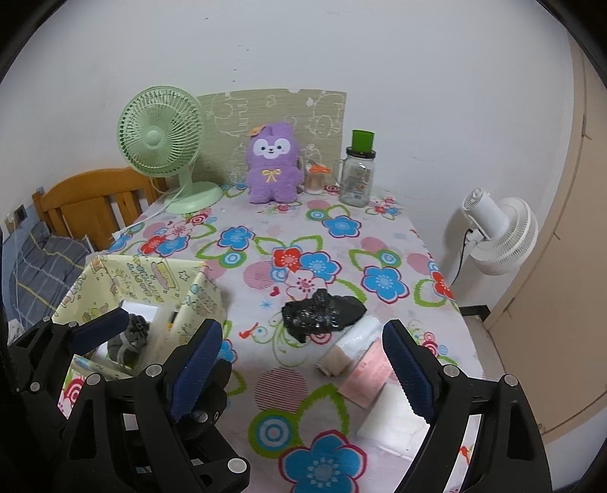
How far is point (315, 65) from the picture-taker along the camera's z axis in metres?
0.45

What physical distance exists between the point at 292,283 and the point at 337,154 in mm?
442

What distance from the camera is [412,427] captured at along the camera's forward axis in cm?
16.8

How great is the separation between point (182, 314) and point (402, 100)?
70.3 cm

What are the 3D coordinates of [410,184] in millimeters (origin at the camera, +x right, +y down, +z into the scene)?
(347, -240, 662)

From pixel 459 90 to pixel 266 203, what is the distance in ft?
2.26

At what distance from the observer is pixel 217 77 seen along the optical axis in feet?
1.52

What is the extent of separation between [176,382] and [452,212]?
0.90 meters

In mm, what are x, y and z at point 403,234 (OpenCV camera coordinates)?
(224, -56, 476)

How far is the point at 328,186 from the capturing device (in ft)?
2.17

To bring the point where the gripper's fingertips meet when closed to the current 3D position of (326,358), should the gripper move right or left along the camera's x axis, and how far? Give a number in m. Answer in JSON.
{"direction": "right", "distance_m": 0.027}

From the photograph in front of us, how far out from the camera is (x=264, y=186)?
53.5cm

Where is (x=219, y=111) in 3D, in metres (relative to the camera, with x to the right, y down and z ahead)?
(-0.230, -0.415, 0.530)

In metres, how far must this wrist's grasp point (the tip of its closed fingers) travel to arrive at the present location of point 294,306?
0.16

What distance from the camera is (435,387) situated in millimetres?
62

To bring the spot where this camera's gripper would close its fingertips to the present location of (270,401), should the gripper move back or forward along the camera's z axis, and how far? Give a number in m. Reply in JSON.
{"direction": "forward", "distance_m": 0.088}

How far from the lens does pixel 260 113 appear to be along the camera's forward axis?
1.777 ft

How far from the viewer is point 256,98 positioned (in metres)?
0.51

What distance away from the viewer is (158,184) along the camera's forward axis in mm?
621

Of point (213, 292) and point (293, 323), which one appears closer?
point (213, 292)

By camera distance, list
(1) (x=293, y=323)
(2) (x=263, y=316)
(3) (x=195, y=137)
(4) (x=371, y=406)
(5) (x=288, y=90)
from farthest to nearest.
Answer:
1. (5) (x=288, y=90)
2. (3) (x=195, y=137)
3. (2) (x=263, y=316)
4. (1) (x=293, y=323)
5. (4) (x=371, y=406)

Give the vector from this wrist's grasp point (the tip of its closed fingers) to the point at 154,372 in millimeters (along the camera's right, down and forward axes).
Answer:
(-56, 6, -62)

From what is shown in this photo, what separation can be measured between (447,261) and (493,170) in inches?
17.07

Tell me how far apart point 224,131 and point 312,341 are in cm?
60.0

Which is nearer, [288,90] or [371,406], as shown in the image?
[371,406]

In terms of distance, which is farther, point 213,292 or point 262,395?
point 213,292

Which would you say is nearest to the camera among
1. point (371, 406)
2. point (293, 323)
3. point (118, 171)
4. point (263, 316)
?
point (371, 406)
